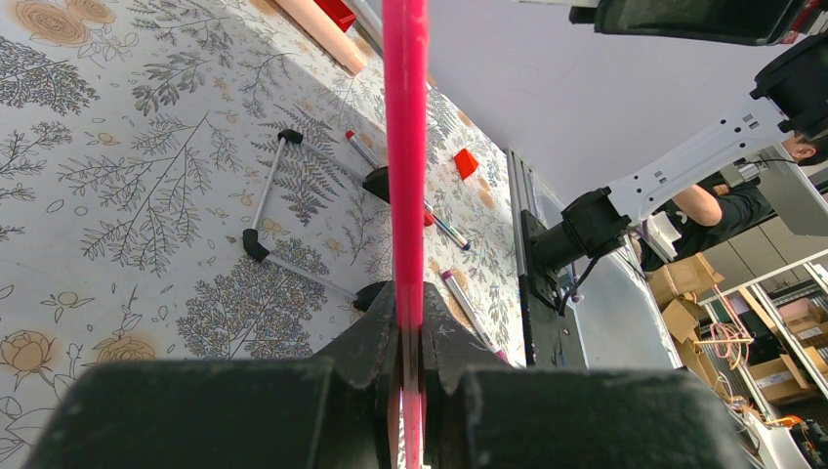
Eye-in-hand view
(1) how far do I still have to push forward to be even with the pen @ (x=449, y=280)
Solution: 17.8 centimetres ahead.
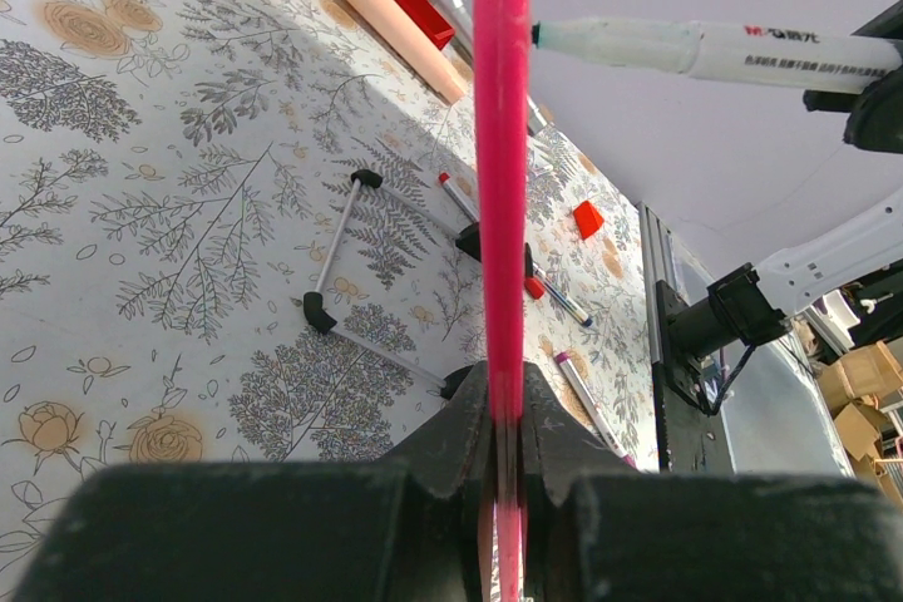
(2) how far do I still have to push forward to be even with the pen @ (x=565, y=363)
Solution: 18.0 centimetres ahead.
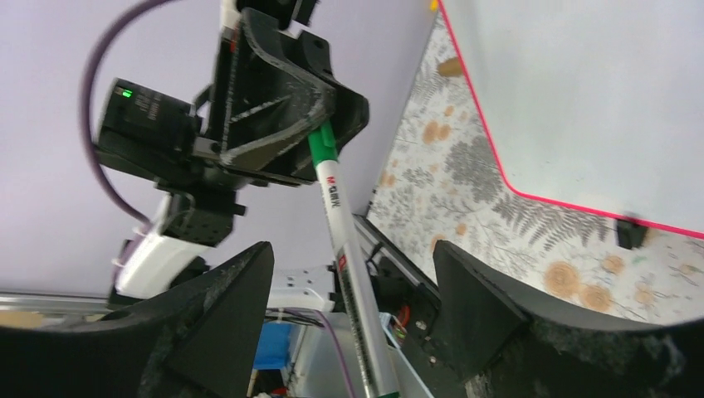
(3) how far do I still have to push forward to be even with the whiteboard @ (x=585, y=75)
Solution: 17.8 centimetres ahead.
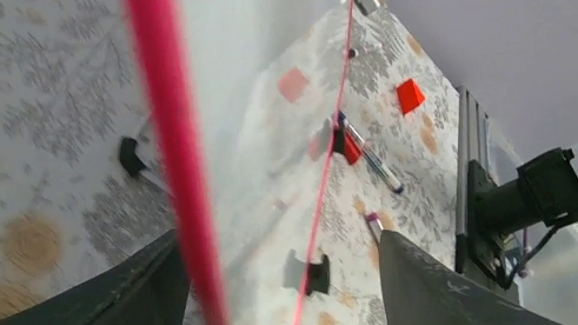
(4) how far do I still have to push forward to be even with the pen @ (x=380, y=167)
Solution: 26.8 centimetres ahead.
